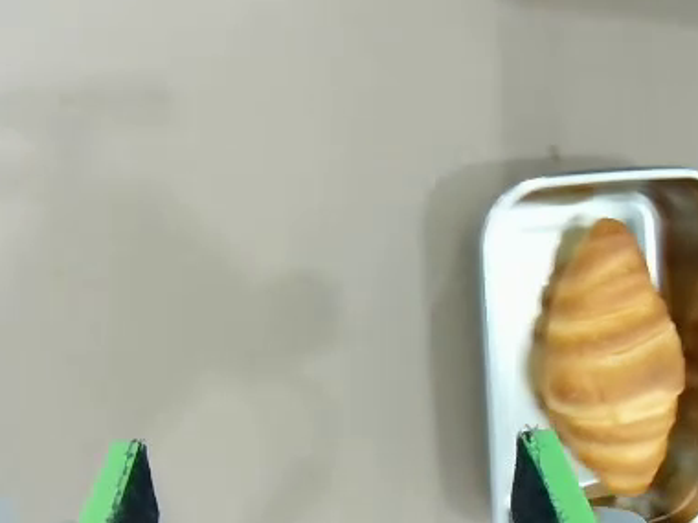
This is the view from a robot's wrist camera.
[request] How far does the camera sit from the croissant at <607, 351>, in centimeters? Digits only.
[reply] 28.4
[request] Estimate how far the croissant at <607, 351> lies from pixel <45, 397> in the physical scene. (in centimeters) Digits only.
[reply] 26.8
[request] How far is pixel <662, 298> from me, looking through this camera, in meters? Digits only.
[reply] 0.296
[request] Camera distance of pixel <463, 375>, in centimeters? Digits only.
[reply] 32.4
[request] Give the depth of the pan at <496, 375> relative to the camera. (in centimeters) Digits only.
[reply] 30.4
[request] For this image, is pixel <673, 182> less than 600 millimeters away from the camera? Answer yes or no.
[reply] yes
